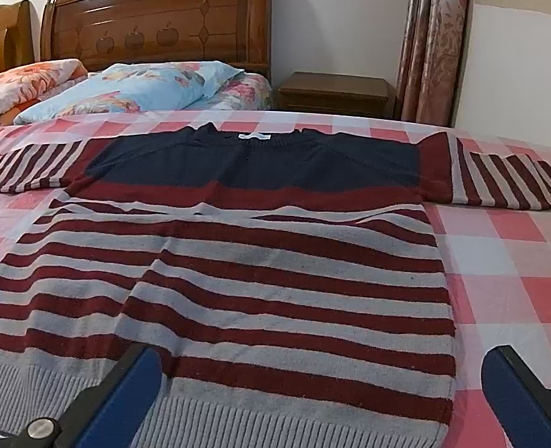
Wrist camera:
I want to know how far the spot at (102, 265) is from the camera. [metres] I'd estimate 0.266 m.
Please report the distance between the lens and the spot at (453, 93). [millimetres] Estimated at 1315 mm.
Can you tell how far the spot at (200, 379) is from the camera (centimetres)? That's 19.4 cm.
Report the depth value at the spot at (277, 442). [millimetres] Close to 164 mm.
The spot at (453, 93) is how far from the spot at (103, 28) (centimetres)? roughly 175.7 cm
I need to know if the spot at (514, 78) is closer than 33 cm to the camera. no
